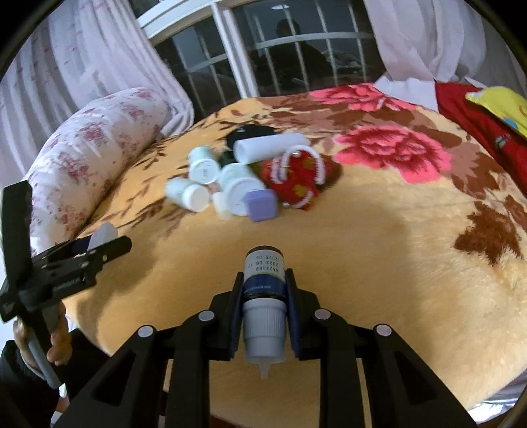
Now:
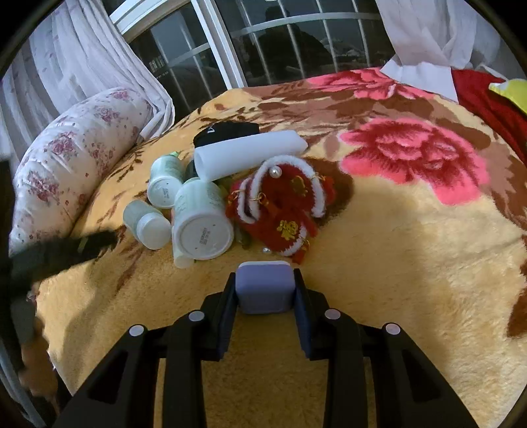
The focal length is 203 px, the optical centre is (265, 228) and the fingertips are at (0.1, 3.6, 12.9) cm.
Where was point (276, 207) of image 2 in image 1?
[294, 175]
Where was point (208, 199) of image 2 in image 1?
[247, 173]
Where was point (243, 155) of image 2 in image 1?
[269, 147]
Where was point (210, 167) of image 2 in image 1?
[250, 153]
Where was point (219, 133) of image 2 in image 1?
[248, 132]
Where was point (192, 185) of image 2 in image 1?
[233, 165]
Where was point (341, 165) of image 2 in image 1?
[335, 157]
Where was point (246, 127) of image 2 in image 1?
[266, 129]
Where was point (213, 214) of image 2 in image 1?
[254, 180]
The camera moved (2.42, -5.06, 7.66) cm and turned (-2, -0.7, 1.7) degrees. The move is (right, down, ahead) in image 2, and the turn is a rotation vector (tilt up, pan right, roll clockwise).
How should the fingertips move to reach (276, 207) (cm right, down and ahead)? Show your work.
In image 1: (294, 175)
Lens distortion: small
With the camera's turn undone = (294, 175) rotated by (2, 0.7, -1.7) degrees = (295, 166)
Shift in y = 166 - 207 = -41 px
Pixels from centre = 166 - 228 = -62 px
Depth = (focal length · move down - pixels from centre · move ahead) / shift = (203 · (-5.06) - (-62) · 7.66) / (-41) = (-1027.18 - (-474.92)) / (-41) = -552.26 / (-41) = 13.5 cm
Right of the camera = (x - centre x) · depth / focal length = (276 - 265) · 13.5 / 203 = 0.7 cm
Down from the camera = (y - centre y) · depth / focal length = (207 - 228) · 13.5 / 203 = -1.4 cm
Offset = (right, down, depth) - fingertips = (0.7, -1.4, 13.5) - (0.1, 3.6, 12.9) = (0.6, -5.0, 0.6) cm
If I closed now, would that point be between the fingertips? no
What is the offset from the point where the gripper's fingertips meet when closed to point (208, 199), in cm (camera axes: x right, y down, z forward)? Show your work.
In image 1: (247, 173)
Lens distortion: small
With the camera's turn undone = (247, 173) rotated by (2, 0.7, -1.7) degrees = (248, 166)
Shift in x = 248 - 208 = 40 px
Pixels from centre = 248 - 265 = -17 px
Depth = (focal length · move right - pixels from centre · move ahead) / shift = (203 · 2.42 - (-17) · 7.66) / 40 = (491.26 - (-130.22)) / 40 = 621.48 / 40 = 15.5 cm
Right of the camera ≈ -4.5 cm
Down from the camera ≈ -2.3 cm
Offset = (right, down, depth) - fingertips = (-4.5, -2.3, 15.5) - (0.1, 3.6, 12.9) = (-4.6, -5.9, 2.6) cm
If I closed now, would that point be between the fingertips? no
